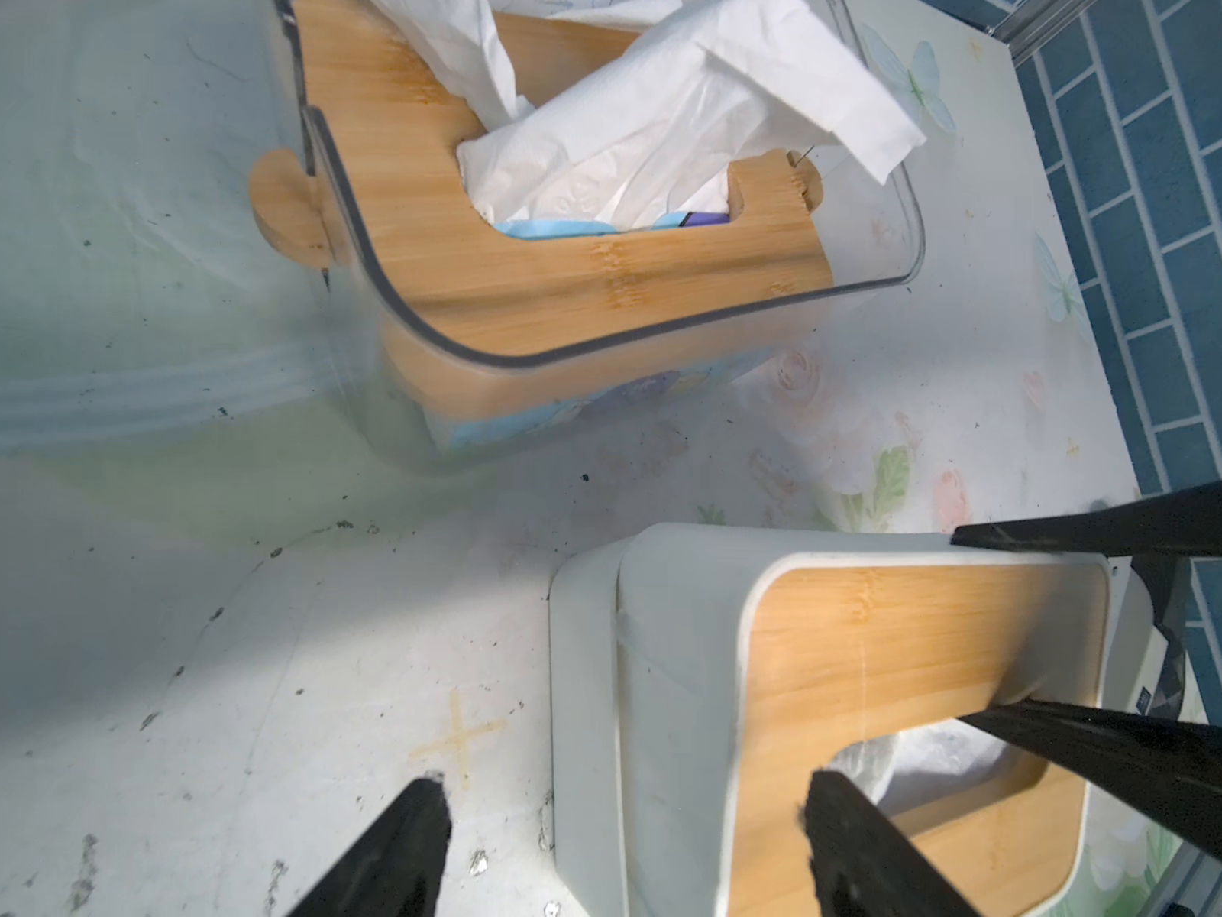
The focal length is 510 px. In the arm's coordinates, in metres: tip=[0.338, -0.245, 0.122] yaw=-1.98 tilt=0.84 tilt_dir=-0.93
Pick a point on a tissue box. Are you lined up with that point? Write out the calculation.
Tissue box: at (636, 303)
Where the gripper would land, going straight down: (482, 702)
Offset right in the image ~ 0.019 m
Offset up in the image ~ 0.114 m
Image right, in the arm's axes = (cos(yaw), sin(yaw)) = (cos(-1.98), sin(-1.98)) = (-0.398, -0.917)
Image up, in the arm's axes = (-sin(yaw), cos(yaw)) = (0.917, -0.398)
Move = offset right * image right + offset up * image up = 0.019 * (-0.398, -0.917) + 0.114 * (0.917, -0.398) = (0.097, -0.063) m
Target = tip + move = (0.338, -0.245) + (0.097, -0.063) = (0.435, -0.308) m
Distance to move = sqrt(0.097**2 + (-0.063)**2) = 0.116 m
Lined up (within 0.02 m)? 0.116 >= 0.02, so no
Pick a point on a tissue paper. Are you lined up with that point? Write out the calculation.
Tissue paper: at (738, 81)
Where the gripper would land, going straight down: (482, 702)
Offset right in the image ~ 0.018 m
Offset up in the image ~ 0.141 m
Image right, in the arm's axes = (cos(yaw), sin(yaw)) = (cos(-1.98), sin(-1.98)) = (-0.398, -0.917)
Image up, in the arm's axes = (-sin(yaw), cos(yaw)) = (0.917, -0.398)
Move = offset right * image right + offset up * image up = 0.018 * (-0.398, -0.917) + 0.141 * (0.917, -0.398) = (0.122, -0.073) m
Target = tip + move = (0.338, -0.245) + (0.122, -0.073) = (0.460, -0.318) m
Distance to move = sqrt(0.122**2 + (-0.073)**2) = 0.142 m
Lined up (within 0.02 m)? 0.142 >= 0.02, so no
